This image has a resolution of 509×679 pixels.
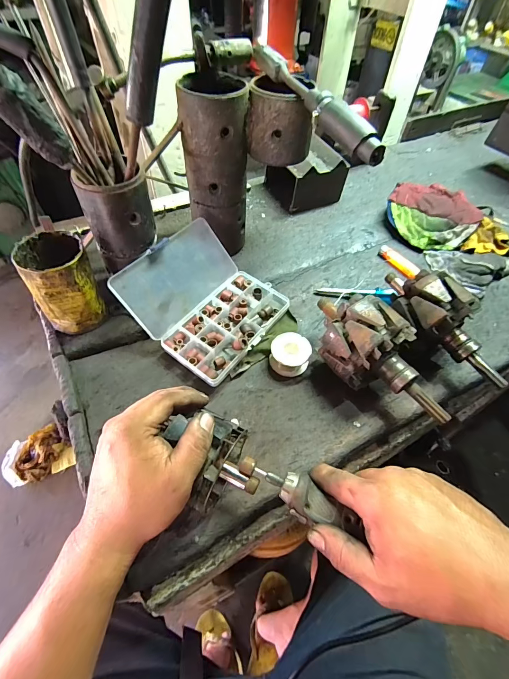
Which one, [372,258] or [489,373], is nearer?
[489,373]

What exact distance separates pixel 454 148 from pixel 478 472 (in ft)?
3.679

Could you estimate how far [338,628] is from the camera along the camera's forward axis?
0.465 meters

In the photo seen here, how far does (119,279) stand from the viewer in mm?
408

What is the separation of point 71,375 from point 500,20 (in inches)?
83.20

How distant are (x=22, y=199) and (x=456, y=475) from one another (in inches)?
92.14

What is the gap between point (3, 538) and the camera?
39.76 inches

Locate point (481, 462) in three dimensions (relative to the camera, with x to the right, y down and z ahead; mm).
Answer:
(876, 474, 1242)

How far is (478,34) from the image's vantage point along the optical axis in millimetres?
1420

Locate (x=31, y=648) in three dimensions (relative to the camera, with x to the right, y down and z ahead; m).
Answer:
(-0.159, 0.219, 0.229)

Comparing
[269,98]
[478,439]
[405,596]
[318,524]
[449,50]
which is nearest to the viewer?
[405,596]

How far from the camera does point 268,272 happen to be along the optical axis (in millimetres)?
541

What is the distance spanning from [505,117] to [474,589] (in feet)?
2.950

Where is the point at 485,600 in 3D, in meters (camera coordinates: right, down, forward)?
(0.145, 0.164, 0.202)

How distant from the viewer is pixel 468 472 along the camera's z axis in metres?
1.213

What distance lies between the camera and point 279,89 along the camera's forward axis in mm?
409

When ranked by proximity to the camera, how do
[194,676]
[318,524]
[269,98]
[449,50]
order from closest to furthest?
1. [318,524]
2. [269,98]
3. [194,676]
4. [449,50]

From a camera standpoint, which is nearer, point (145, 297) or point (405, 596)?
point (405, 596)

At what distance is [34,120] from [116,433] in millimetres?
260

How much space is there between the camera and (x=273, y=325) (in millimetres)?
474

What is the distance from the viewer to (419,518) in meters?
0.231

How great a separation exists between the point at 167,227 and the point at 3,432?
1.190 metres

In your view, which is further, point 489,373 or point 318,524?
point 489,373
